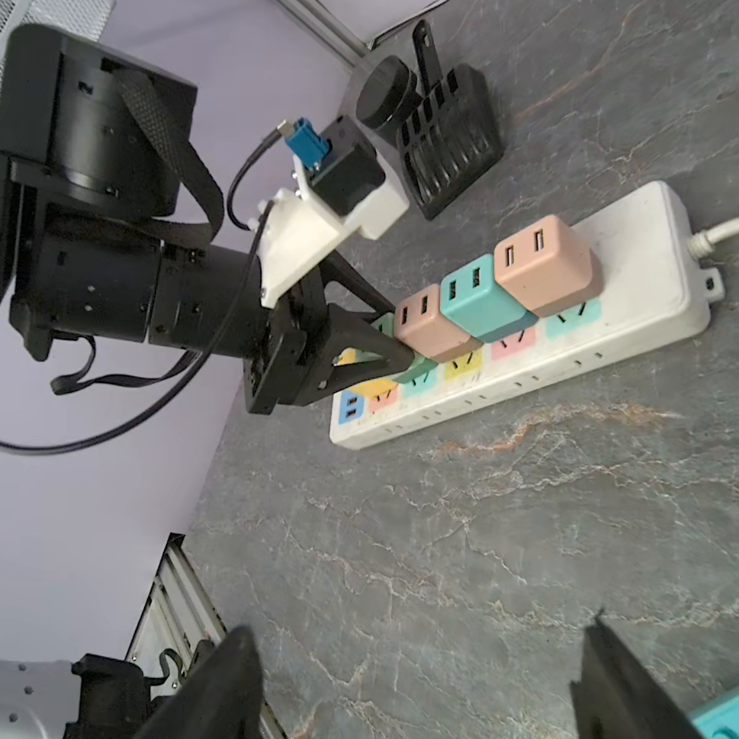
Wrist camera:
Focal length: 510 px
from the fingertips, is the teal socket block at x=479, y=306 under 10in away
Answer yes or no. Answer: yes
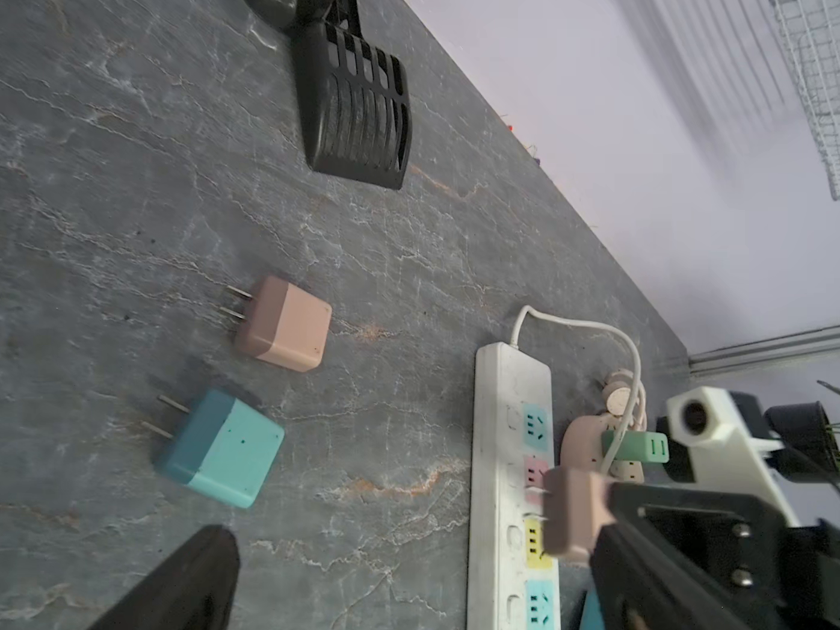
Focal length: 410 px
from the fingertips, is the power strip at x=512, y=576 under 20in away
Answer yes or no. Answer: yes
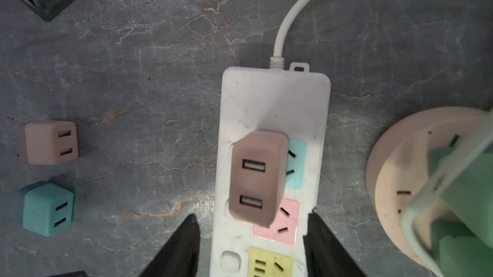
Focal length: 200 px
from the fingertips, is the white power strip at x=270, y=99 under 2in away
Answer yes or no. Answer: no
